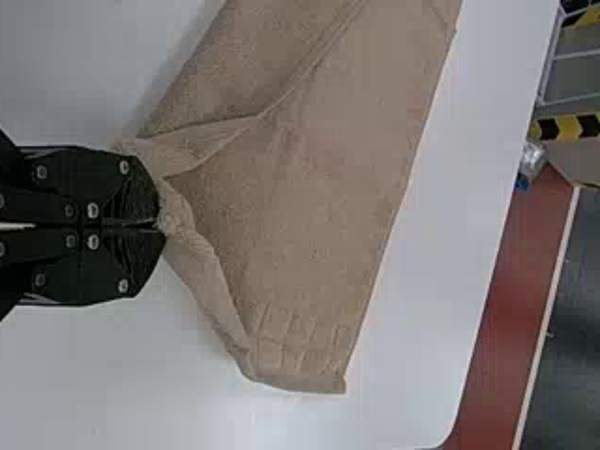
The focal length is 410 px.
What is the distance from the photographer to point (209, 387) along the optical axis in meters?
0.32

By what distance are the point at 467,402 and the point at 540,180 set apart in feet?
4.46

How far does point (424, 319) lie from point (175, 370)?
0.30 meters

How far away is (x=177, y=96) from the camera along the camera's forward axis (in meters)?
0.28

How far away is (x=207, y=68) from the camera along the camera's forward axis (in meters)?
0.29

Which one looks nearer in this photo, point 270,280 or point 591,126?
point 270,280

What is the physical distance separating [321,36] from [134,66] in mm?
163

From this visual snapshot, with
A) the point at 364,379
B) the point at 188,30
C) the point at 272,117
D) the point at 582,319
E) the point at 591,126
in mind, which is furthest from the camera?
the point at 582,319

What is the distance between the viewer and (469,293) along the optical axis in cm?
53.5

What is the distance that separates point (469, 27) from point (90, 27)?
1.371 feet

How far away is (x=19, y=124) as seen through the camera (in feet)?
0.75

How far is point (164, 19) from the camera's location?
272 mm

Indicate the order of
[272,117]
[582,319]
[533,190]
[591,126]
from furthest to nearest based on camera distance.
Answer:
[582,319], [533,190], [591,126], [272,117]

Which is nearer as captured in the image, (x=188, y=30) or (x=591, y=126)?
(x=188, y=30)

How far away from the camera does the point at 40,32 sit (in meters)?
0.23

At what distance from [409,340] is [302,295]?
0.581 feet

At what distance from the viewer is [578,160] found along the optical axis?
2.32 metres

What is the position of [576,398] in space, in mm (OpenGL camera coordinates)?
(2171, -1363, -3167)

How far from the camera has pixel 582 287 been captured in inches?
118.95

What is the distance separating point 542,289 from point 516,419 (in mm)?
832

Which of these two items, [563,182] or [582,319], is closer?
[563,182]

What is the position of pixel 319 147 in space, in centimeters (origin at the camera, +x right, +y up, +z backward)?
(1.7, 6.8, -35.7)

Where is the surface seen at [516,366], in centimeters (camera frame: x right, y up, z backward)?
(132.4, -86.7, -247.3)
